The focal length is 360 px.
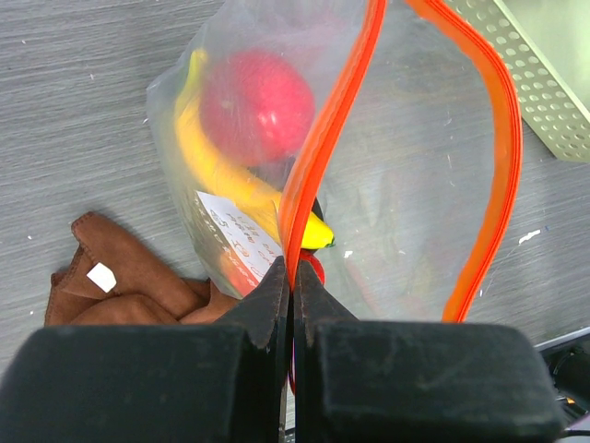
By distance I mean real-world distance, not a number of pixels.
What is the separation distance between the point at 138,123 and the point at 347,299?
0.28 metres

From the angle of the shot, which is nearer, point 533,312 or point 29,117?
point 29,117

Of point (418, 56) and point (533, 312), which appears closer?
point (418, 56)

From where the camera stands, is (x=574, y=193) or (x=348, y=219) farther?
(x=574, y=193)

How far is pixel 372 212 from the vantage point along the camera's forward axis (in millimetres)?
394

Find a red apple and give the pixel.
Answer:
(253, 106)

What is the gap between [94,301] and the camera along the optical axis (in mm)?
331

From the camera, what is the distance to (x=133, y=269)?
334 millimetres

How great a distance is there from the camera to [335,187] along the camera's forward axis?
379 mm

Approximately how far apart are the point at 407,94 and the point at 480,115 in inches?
3.62

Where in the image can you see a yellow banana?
(230, 175)

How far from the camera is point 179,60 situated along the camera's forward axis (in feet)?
1.06

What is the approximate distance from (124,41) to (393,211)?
307 millimetres

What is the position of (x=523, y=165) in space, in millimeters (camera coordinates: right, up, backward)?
(269, 68, -423)

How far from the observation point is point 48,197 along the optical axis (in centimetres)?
32.4

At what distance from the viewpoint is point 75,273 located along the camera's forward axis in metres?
0.31

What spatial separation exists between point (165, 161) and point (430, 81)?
0.926ft

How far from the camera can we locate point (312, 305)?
94 millimetres

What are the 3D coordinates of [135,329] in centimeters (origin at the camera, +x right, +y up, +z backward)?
(-1.6, -1.0, -3.5)
